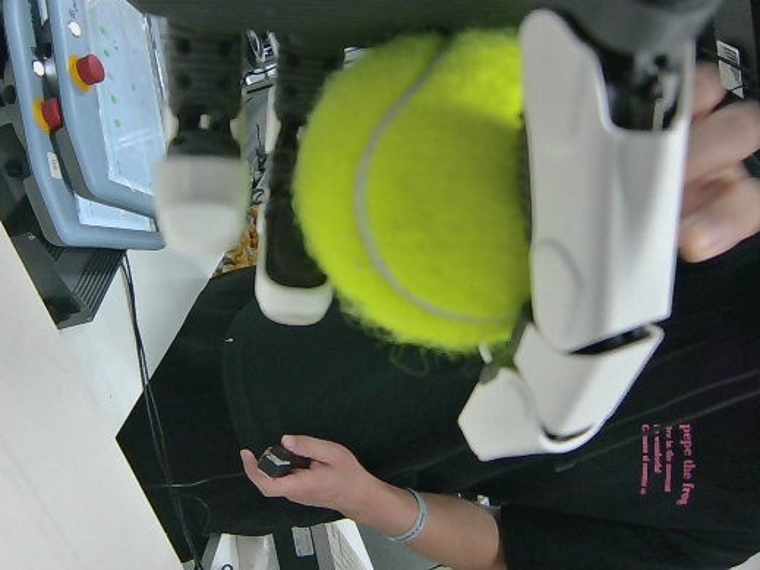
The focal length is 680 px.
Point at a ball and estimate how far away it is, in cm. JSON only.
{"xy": [409, 195], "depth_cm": 10.6}
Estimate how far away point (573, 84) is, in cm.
7.8
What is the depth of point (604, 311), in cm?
8.9
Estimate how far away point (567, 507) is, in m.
0.837
